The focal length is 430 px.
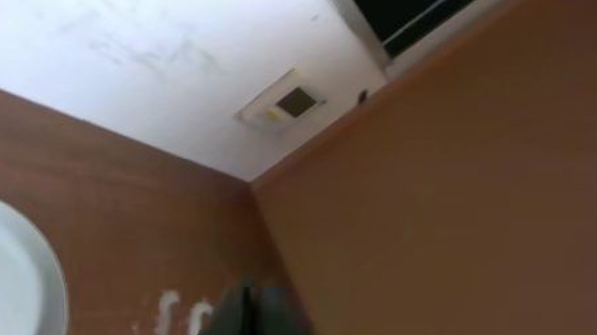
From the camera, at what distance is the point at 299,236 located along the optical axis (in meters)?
0.883

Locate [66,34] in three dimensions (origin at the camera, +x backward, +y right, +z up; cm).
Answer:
(-46.9, -27.1, 15.5)

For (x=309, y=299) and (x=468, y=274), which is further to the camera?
(x=309, y=299)

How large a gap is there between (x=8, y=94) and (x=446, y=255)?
2.316 feet

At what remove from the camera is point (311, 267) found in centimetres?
85.8

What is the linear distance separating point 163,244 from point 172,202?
95mm

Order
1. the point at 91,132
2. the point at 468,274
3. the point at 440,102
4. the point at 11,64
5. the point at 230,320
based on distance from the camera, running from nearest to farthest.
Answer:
the point at 230,320 → the point at 11,64 → the point at 91,132 → the point at 468,274 → the point at 440,102

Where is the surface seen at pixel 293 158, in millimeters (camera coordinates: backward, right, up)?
(-929, -14, 21)

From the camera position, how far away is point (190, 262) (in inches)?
24.37

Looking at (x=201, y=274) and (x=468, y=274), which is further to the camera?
(x=468, y=274)

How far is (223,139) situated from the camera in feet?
2.574

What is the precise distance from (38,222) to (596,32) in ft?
2.867

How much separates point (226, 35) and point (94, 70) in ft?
0.600

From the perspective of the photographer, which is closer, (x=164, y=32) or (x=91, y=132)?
(x=164, y=32)

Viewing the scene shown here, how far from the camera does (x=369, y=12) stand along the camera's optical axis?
2.568 feet

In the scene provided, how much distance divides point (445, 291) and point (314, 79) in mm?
417

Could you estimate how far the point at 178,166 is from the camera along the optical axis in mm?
750

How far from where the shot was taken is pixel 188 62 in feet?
1.944

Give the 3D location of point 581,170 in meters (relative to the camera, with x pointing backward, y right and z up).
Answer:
(-0.724, 0.436, -0.002)

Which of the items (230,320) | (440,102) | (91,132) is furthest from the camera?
(440,102)

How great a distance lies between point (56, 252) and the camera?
1.409 feet

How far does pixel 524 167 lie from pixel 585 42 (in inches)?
9.18

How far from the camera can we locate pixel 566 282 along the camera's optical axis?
2.302 ft
